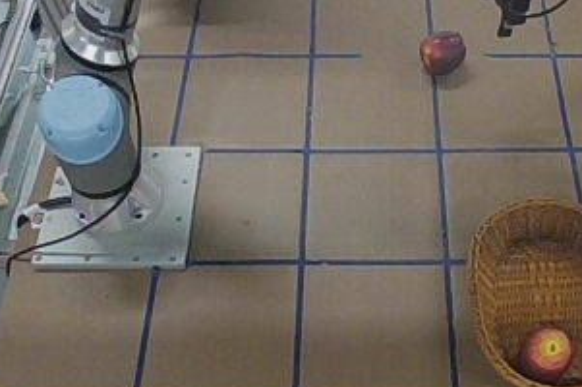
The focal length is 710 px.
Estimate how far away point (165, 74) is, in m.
1.394
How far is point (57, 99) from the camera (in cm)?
103.3
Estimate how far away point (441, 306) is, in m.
1.138
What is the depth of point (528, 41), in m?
1.441
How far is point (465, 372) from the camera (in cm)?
108.5
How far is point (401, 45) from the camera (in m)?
1.437
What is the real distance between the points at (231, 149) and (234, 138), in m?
0.026
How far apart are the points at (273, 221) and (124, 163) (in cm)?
25.9
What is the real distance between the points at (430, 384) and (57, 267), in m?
0.639
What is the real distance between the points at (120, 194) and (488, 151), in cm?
63.9
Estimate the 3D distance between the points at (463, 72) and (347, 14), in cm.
28.8
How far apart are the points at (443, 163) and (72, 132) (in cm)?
61.7
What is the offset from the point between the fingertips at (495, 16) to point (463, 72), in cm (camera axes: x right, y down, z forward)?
-2.6, 2.4, 21.7
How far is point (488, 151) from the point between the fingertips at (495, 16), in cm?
23.3
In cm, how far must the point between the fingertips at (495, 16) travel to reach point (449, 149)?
23.9
